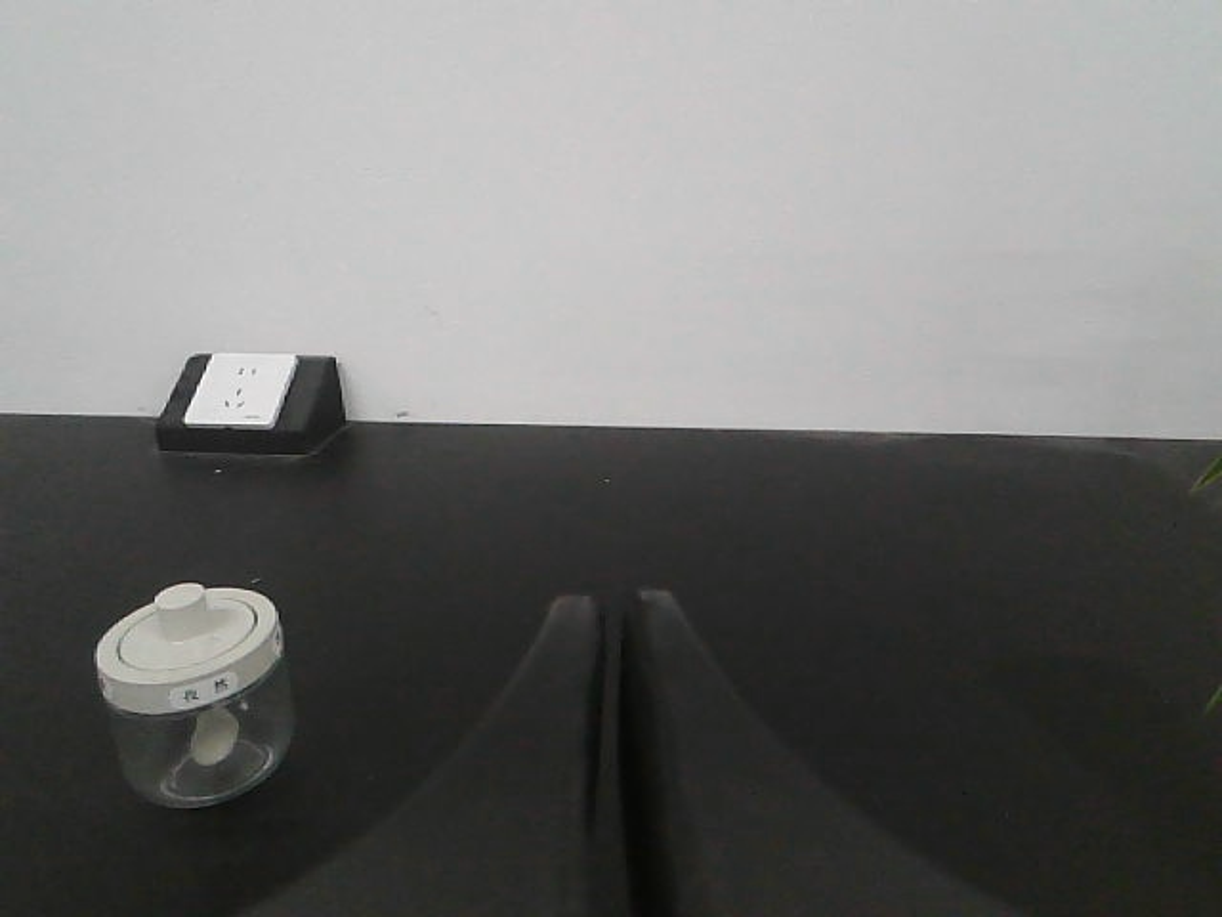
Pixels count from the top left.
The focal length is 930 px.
Operator: Length of the jar (longest side)? Roughly is fine. Spell it out.
Robot: one hundred seven millimetres
Operator: Estimate depth: the jar. Roughly is fine. Spell it out.
Robot: four hundred nineteen millimetres
